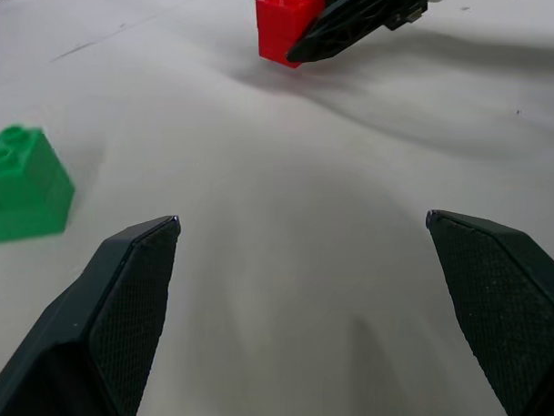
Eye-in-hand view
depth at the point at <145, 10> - 339 mm
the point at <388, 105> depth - 223 mm
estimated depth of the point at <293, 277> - 140 mm
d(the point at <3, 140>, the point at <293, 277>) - 128 mm
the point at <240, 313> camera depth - 128 mm
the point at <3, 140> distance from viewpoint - 140 mm
